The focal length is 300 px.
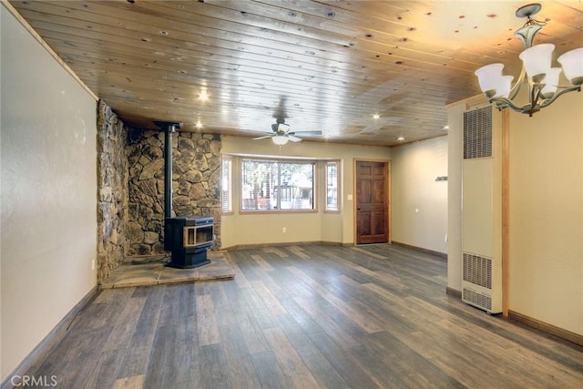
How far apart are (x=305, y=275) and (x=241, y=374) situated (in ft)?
8.28

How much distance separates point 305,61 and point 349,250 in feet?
15.4

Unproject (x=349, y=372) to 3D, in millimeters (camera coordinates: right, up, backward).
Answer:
(417, -1280, -2127)

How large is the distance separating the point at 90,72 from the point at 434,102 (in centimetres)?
389

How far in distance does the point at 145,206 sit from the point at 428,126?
17.5 ft

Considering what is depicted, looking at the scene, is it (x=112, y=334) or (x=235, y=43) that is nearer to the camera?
(x=235, y=43)

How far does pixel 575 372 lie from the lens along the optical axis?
212cm

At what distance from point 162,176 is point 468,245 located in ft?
16.7

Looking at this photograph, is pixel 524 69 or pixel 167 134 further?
pixel 167 134

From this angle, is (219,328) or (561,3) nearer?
(561,3)

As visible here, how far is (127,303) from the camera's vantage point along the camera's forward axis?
341 cm

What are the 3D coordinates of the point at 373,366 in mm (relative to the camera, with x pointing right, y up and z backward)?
(613, -1280, -2195)

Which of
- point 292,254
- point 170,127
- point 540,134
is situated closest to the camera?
point 540,134

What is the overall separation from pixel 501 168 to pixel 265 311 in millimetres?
2957

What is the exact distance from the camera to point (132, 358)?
2299 millimetres

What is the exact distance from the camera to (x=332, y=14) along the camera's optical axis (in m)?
1.89

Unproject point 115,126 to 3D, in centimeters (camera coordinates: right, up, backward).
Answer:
(-268, 104, -450)

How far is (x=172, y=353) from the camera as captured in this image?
2373 mm

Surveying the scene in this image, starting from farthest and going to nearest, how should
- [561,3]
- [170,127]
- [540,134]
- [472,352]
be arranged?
1. [170,127]
2. [540,134]
3. [472,352]
4. [561,3]

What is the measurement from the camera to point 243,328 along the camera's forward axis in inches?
110

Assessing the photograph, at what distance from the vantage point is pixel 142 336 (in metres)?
2.65

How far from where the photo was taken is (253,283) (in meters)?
4.15

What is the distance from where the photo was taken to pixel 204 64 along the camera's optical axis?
2641 millimetres
